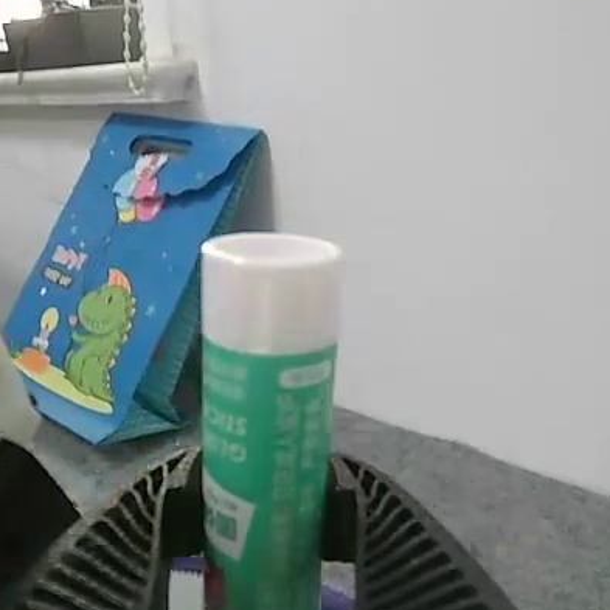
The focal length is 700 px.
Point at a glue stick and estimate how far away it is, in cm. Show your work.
Pixel: (269, 412)
Endpoints: (204, 469), (326, 469)
Apparent size = 326 - 204 = 122 px
True size ≈ 2.0 cm
Distance = focal length · true size / apparent size = 700 · 2.0 / 122 = 11.5 cm
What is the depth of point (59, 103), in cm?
66.5
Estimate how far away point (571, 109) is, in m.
0.392
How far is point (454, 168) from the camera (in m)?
0.447
